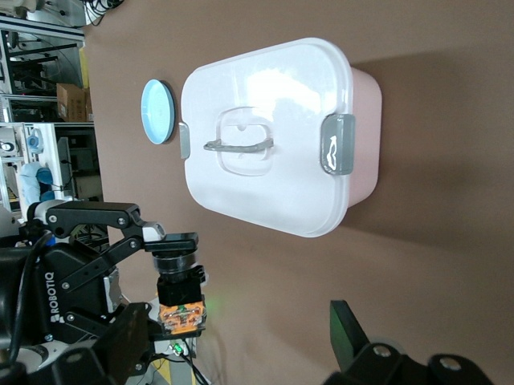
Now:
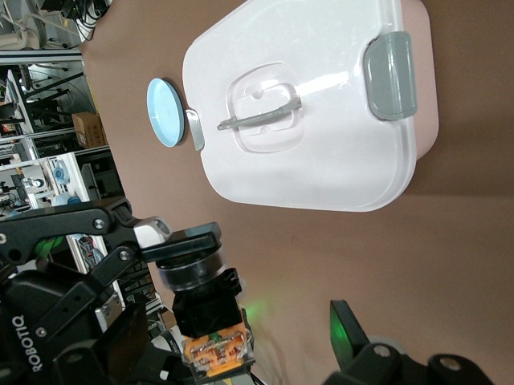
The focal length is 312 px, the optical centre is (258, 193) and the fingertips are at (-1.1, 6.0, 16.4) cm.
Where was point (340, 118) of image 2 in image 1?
[299, 163]
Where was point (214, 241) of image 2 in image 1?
[193, 245]
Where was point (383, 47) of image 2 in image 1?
[335, 123]
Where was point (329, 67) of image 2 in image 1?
[297, 124]
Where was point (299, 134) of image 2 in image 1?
[268, 167]
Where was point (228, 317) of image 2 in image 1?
[193, 296]
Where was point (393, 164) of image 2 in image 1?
[330, 207]
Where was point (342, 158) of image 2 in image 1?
[296, 194]
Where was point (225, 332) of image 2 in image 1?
[189, 306]
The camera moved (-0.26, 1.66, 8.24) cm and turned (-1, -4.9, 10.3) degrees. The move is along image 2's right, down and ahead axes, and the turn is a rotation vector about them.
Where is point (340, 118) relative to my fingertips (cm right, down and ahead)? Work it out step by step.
Same point in image 1: (299, 163)
Lens distortion: small
Corrected for the turn = (299, 163) rotated by (1, 4.9, -10.3) degrees = (320, 148)
Parallax in y = 148 - 118 = 30 px
Pixels from centre = 148 - 193 = -45 px
Depth = (focal length × move down - pixels from centre × move ahead) / parallax = (312 × 1.66 - (-45) × 8.24) / 30 = (517.92 - (-370.8)) / 30 = 888.72 / 30 = 29.6 cm
Right of the camera = (x - centre x) × depth / focal length = (340 - 258) × 29.6 / 312 = 7.8 cm
Down from the camera = (y - centre y) × depth / focal length = (118 - 193) × 29.6 / 312 = -7.1 cm
From the fingertips = (right, down, depth) - fingertips = (7.8, -7.1, 29.6) - (-1.1, 6.0, 16.4) = (8.9, -13.1, 13.2) cm
Between the fingers? no
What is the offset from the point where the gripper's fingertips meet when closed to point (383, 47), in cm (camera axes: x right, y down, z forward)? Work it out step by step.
Same point in image 1: (335, 123)
Lens distortion: small
Corrected for the turn = (335, 123) rotated by (1, 4.9, -10.3) degrees = (349, 100)
Parallax in y = 100 - 47 = 53 px
Pixels from centre = 100 - 193 = -93 px
Depth = (focal length × move down - pixels from centre × move ahead) / parallax = (312 × 1.66 - (-93) × 8.24) / 53 = (517.92 - (-766.32)) / 53 = 1284.24 / 53 = 24.2 cm
Right of the camera ≈ 9.8 cm
Down from the camera ≈ -11.5 cm
From the fingertips = (right, down, depth) - fingertips = (9.8, -11.5, 24.2) - (-1.1, 6.0, 16.4) = (10.9, -17.5, 7.8) cm
Between the fingers? no
